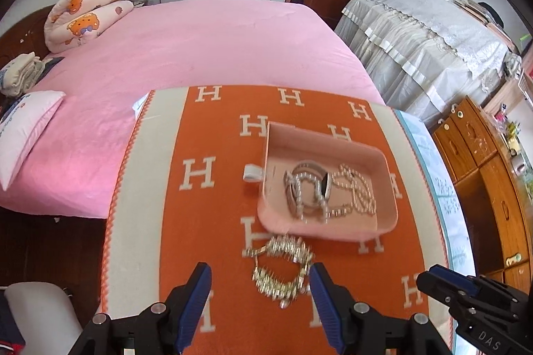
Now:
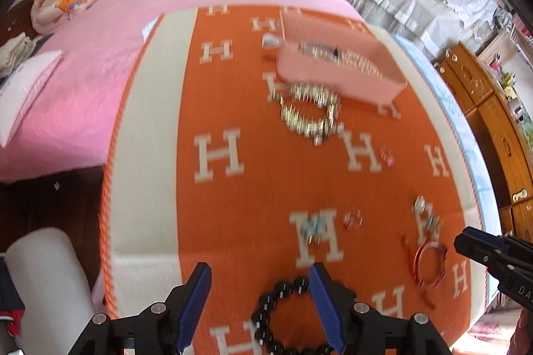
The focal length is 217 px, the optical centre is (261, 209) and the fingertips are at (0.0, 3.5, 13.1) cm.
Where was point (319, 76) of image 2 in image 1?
[299, 228]
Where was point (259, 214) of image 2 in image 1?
out of view
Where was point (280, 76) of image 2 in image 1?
[259, 220]
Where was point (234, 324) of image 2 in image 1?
out of view
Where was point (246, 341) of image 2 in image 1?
out of view
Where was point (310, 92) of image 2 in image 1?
[286, 247]
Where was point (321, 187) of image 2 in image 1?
[280, 344]
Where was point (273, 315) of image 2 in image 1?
out of view
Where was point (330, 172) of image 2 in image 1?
[291, 331]
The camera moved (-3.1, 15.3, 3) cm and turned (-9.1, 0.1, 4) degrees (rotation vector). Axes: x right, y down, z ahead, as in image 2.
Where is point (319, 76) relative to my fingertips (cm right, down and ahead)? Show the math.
In image 1: (299, 228)
Lens distortion: too large to triangulate
Depth by eye ~ 23.1 cm
Right of the camera ~ 7.4 cm
Down from the camera ~ -17.1 cm
Offset = (right, down, depth) - fingertips = (7.4, -17.1, 23.1) - (0.0, 3.5, 13.1) = (7.4, -20.6, 10.0) cm
Between the fingers? no
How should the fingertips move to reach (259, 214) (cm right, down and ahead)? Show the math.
In image 1: out of view, so can't triangulate
Depth by eye ~ 21.4 cm
Right of the camera = (x - centre x) * depth / focal length = (259 - 261) * 21.4 / 217 = -0.2 cm
Down from the camera = (y - centre y) * depth / focal length = (214 - 209) * 21.4 / 217 = 0.5 cm
Offset = (right, down, depth) - fingertips = (-0.2, 0.5, 21.4) - (0.0, 3.5, 13.1) = (-0.2, -3.0, 8.3) cm
Between the fingers? no
